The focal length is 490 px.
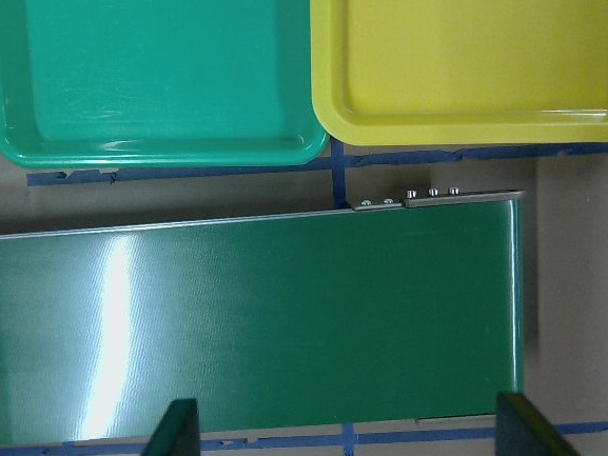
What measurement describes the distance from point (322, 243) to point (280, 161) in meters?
0.07

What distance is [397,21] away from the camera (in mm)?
366

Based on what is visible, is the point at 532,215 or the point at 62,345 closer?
the point at 62,345

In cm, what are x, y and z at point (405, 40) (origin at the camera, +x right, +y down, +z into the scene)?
(7.6, -14.1, 36.8)

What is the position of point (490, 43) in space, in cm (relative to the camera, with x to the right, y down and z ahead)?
(14.0, -13.8, 36.7)

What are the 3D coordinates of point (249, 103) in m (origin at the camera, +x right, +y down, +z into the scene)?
(-0.042, -0.096, 0.377)

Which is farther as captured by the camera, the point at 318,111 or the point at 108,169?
the point at 108,169

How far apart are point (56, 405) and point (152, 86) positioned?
24.4 centimetres

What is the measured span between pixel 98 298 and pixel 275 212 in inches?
5.68

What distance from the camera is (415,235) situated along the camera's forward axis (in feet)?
1.06

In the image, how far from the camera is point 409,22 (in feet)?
1.20

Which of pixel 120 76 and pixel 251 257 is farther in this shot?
pixel 120 76

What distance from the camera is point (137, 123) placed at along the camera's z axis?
1.252 feet

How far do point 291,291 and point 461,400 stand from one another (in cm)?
14.1

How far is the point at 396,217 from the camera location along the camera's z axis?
0.32 metres

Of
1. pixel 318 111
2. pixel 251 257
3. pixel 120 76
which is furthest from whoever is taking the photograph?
pixel 120 76

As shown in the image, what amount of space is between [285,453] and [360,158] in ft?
0.86

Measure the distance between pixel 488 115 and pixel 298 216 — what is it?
16.9 cm

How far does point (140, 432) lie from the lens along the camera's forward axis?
1.141 ft

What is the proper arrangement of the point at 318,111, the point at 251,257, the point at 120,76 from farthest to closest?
the point at 120,76 → the point at 318,111 → the point at 251,257

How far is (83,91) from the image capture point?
1.240ft

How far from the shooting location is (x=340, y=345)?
1.101 feet

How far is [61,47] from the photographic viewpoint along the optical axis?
0.37 metres
